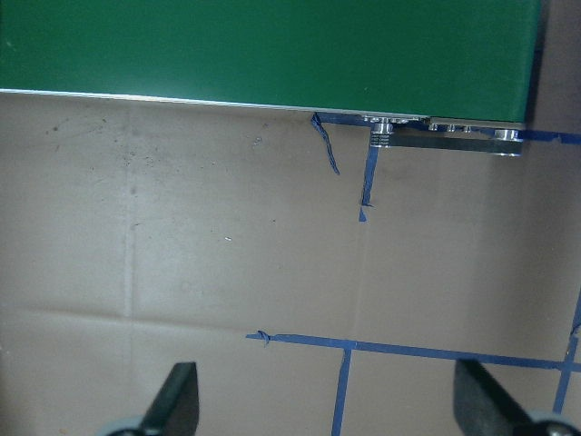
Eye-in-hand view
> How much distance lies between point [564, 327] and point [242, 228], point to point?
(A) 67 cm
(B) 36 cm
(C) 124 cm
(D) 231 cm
B
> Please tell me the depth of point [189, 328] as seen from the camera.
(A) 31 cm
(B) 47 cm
B
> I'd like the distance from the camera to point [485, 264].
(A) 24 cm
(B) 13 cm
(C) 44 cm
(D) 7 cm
C
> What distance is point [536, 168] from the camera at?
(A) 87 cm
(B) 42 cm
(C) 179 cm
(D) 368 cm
B
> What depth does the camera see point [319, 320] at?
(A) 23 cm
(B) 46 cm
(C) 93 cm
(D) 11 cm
B
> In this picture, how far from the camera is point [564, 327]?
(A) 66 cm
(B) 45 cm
B
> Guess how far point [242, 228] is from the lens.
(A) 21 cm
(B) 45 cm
B
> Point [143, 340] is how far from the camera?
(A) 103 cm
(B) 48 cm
B
